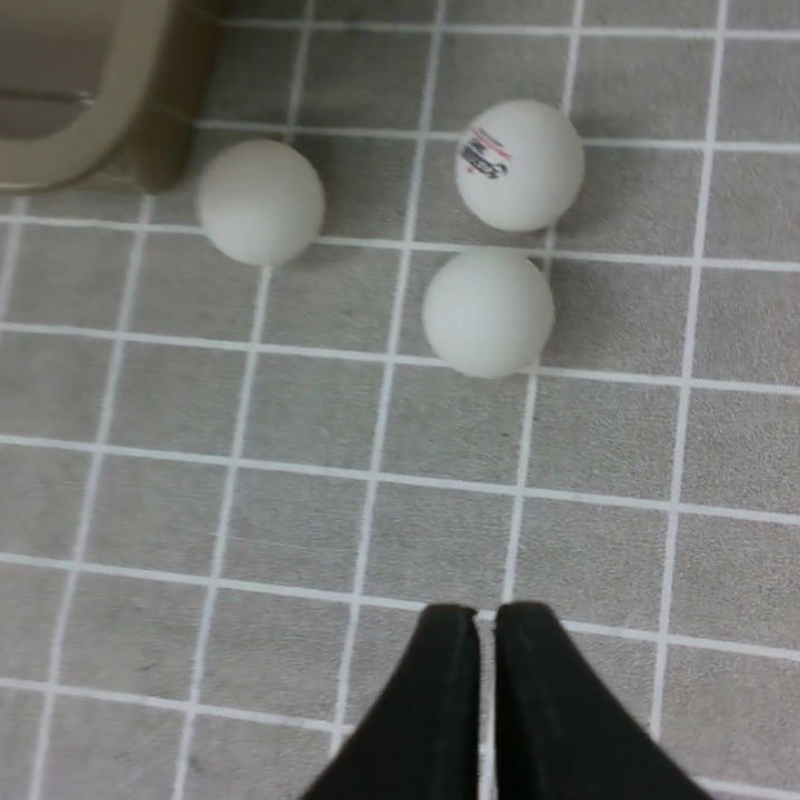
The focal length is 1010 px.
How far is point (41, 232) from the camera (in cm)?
37.0
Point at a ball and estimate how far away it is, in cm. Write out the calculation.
Position in the image: (262, 190)
Opposite edges: (196, 202), (323, 202)
Size in pixels = 323 − 196 = 127 px
Actual size ≈ 4.1 cm
Distance = focal length × actual size / size in pixels = 1010 × 4.1 / 127 = 32.6 cm
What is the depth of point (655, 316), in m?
0.328
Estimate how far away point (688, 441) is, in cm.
32.0
